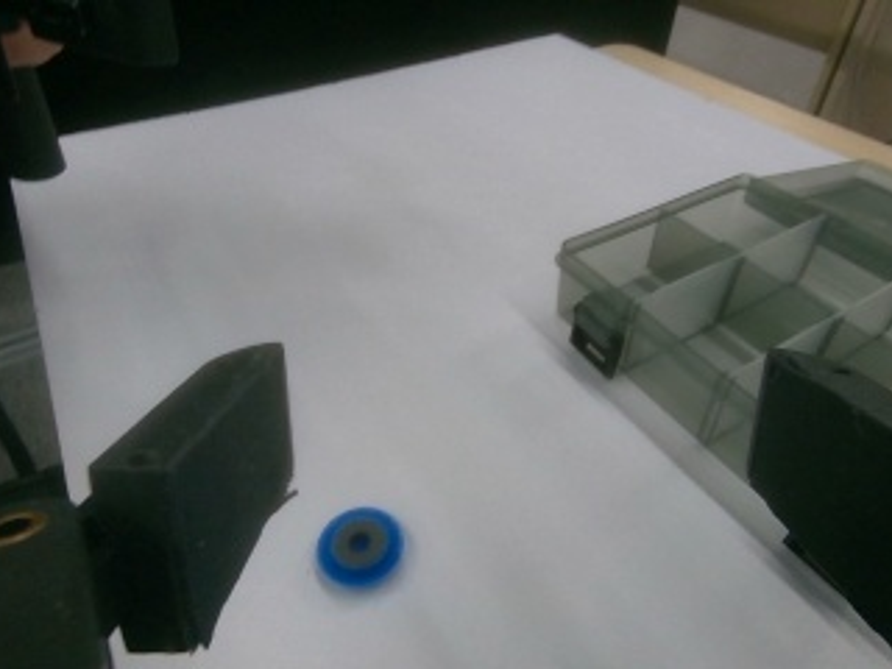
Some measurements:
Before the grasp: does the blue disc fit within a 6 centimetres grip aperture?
Yes.
